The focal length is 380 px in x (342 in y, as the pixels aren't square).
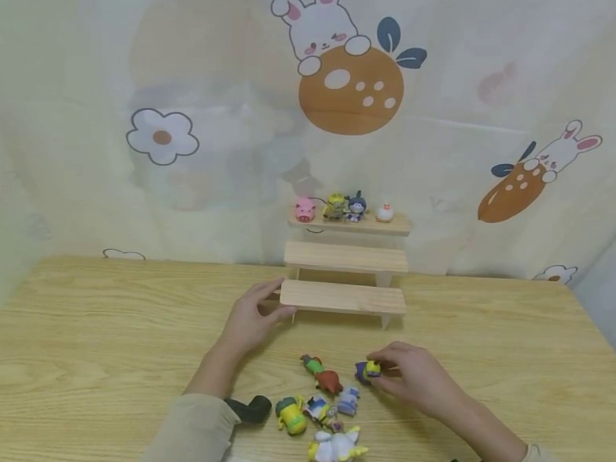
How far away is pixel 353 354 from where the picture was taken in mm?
587

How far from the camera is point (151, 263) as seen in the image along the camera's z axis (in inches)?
28.23

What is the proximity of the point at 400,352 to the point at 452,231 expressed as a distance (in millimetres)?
281

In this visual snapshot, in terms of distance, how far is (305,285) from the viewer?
63.4cm

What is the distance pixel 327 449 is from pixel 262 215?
1.256 ft

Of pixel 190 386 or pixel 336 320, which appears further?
pixel 336 320

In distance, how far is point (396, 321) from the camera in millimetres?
648

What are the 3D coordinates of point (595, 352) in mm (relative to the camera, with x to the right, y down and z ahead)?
(476, 225, 636)

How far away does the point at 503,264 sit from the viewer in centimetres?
74.9

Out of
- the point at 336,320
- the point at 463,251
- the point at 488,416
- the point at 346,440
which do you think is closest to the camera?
the point at 488,416

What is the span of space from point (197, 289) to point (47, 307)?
0.228m

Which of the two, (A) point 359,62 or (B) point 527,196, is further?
(B) point 527,196

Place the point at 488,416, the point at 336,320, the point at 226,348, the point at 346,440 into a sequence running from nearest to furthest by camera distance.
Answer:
the point at 488,416, the point at 346,440, the point at 226,348, the point at 336,320

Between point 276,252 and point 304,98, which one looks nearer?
point 304,98

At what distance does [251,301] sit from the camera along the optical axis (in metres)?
0.574

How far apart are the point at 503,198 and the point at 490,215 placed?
0.038m

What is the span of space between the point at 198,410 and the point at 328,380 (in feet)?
0.574

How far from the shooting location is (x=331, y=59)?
0.458 metres

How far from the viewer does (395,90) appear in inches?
19.10

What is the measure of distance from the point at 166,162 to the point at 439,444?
54.4cm

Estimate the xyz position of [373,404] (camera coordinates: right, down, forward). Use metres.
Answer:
(0.092, 0.271, 0.542)

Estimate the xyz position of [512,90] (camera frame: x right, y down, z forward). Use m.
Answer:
(0.257, -0.197, 0.481)

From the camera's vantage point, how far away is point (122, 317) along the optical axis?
0.611m
